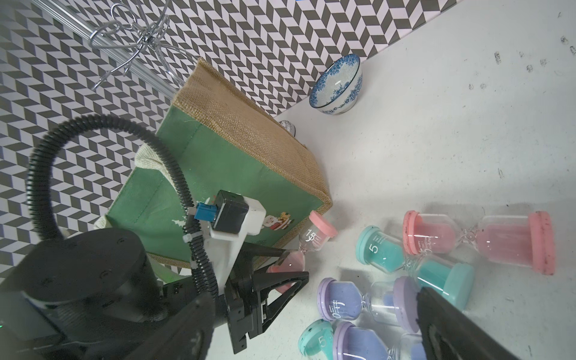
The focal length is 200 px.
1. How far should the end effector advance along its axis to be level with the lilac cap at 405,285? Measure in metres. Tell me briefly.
Roughly 0.062 metres.
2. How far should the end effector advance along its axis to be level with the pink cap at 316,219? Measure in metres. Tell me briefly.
Roughly 0.162 metres.
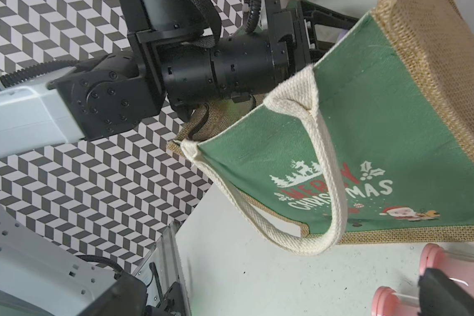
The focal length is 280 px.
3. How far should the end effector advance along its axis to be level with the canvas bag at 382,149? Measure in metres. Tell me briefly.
Roughly 0.112 metres.
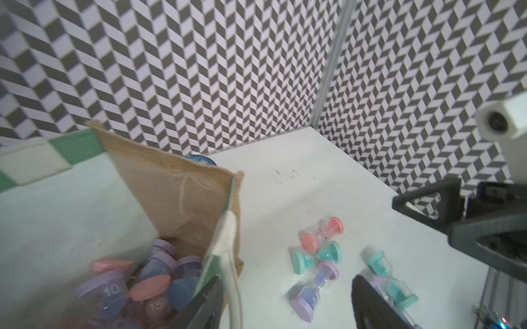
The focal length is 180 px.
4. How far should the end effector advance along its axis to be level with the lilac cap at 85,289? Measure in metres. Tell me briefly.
Roughly 0.063 metres.
